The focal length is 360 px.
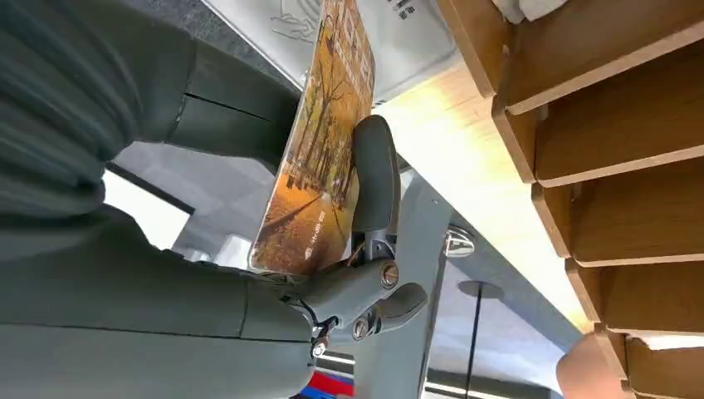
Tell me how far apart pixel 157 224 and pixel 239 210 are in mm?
628

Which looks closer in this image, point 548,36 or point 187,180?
point 548,36

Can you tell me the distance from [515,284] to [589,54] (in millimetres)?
2322

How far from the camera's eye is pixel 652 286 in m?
0.10

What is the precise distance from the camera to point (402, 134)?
22.3cm

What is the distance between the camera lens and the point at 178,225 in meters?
2.60

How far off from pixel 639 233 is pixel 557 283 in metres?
0.28

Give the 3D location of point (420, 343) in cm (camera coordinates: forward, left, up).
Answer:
(124.3, -23.5, -49.2)

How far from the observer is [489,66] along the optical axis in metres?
0.09

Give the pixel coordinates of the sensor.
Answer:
(399, 34)

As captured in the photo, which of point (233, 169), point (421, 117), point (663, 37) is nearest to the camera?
point (663, 37)

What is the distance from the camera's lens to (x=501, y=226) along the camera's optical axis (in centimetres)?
27.8

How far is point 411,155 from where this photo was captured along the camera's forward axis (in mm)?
238

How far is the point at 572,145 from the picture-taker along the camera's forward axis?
91 millimetres

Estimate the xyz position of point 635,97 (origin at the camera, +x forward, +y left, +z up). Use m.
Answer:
(0.085, -0.068, 0.025)

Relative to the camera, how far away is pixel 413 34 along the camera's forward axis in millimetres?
137

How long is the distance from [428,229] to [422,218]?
5.1 cm

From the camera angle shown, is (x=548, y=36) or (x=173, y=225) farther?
(x=173, y=225)
